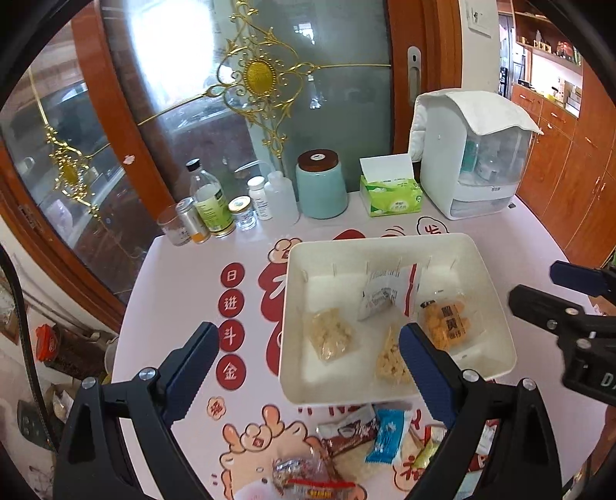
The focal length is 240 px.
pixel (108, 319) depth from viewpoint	894 mm
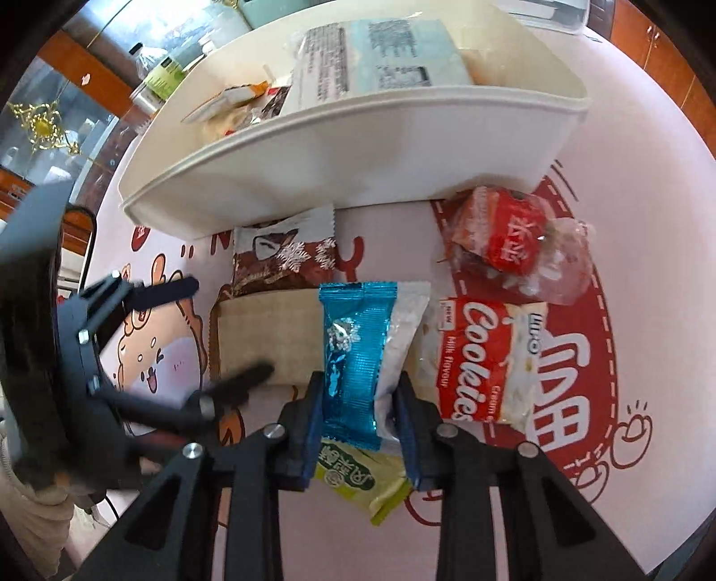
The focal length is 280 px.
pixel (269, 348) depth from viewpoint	151 mm
